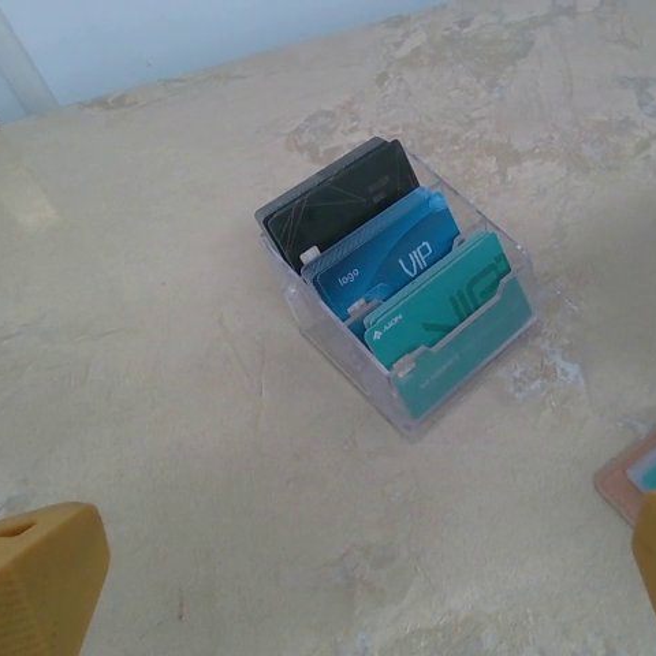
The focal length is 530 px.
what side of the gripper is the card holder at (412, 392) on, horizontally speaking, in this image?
Right
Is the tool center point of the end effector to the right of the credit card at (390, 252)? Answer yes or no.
No
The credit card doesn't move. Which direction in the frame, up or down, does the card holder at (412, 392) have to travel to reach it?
Up
